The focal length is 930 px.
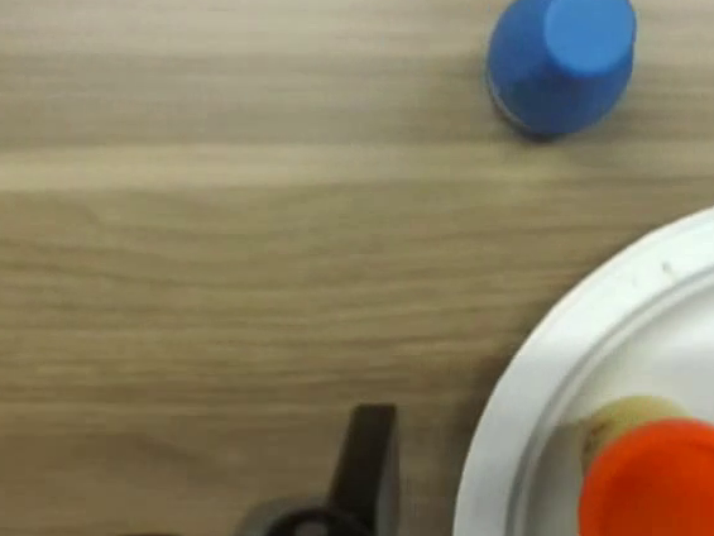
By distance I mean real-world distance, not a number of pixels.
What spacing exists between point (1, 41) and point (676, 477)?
0.225 meters

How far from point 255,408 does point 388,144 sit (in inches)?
3.59

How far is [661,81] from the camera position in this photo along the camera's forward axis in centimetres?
26.4

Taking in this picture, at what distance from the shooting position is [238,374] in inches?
11.45

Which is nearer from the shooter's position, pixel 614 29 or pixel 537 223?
pixel 614 29

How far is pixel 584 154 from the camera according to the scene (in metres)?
0.270

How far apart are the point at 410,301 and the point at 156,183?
83 mm

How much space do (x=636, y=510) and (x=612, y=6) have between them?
5.09 inches

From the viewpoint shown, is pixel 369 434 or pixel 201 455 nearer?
pixel 369 434

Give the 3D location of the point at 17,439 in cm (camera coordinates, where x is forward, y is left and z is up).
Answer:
(30.2, 10.4, -5.4)

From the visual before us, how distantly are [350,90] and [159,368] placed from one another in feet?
0.338

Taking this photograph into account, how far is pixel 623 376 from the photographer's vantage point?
27.4 cm

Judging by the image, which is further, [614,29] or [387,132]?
[387,132]

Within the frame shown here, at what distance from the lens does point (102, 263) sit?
0.955 feet

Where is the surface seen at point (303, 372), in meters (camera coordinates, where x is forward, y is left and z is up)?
(0.288, 0.016, -0.032)

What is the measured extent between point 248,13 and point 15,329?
119mm

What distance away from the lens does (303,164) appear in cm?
28.0

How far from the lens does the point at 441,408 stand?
0.934 feet

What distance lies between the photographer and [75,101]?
28.5 cm

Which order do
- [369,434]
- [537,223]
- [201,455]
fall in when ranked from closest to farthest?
[369,434]
[537,223]
[201,455]

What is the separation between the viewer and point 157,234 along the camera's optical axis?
28.8cm

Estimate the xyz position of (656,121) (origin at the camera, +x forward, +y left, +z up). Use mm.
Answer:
(266, -88, 43)

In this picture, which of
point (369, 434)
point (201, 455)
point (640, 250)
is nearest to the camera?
point (369, 434)
